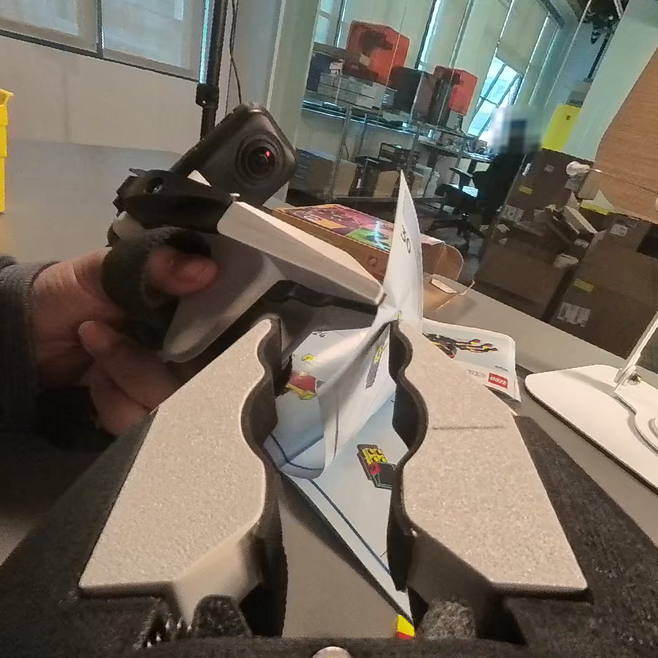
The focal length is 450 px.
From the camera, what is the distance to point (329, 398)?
14.5 cm

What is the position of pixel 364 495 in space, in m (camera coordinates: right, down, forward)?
(0.017, 0.085, 0.219)

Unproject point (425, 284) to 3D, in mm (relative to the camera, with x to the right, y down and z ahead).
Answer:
(114, -49, 538)

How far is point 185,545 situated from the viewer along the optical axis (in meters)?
0.066

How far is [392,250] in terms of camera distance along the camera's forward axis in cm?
14.5

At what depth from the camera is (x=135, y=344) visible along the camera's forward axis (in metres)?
0.188

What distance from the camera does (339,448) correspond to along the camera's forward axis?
0.528ft

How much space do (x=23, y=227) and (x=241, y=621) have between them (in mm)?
467

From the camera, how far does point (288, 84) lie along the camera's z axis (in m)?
3.473

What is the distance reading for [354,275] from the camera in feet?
0.456

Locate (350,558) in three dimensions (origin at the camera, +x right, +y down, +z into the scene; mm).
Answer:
(9, 102, 190)

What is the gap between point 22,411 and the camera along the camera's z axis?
7.59 inches

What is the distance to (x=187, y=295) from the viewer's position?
16.9 centimetres
